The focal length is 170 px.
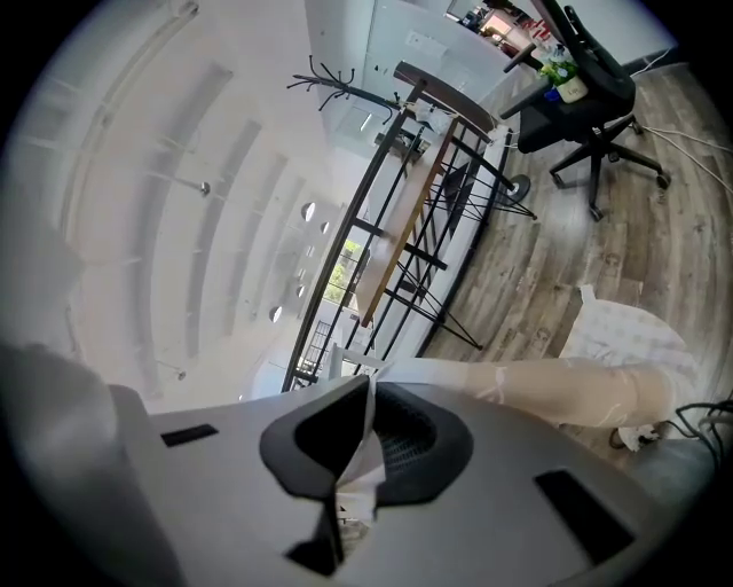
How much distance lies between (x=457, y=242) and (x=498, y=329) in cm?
78.3

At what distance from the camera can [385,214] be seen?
4.062 feet

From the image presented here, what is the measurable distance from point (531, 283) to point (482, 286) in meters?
0.342

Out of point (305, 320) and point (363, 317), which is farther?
point (305, 320)

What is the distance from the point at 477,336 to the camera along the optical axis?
37.26 inches

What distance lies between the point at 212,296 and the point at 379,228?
411.1cm

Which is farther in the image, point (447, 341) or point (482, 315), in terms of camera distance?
point (447, 341)

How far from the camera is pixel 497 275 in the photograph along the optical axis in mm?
944

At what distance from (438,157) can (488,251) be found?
2.604 ft

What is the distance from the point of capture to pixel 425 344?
4.455 ft

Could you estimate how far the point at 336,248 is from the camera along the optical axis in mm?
1185

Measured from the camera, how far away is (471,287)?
3.706ft

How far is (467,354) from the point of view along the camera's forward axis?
95.9 cm

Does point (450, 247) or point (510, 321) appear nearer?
point (510, 321)

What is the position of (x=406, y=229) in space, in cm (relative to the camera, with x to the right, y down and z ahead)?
(12.9, -22.7, 61.0)

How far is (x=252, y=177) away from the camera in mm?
2903

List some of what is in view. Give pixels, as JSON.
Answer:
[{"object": "cloth", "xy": [561, 384]}]

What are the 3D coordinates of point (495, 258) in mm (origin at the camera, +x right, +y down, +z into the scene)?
(821, -220, 995)
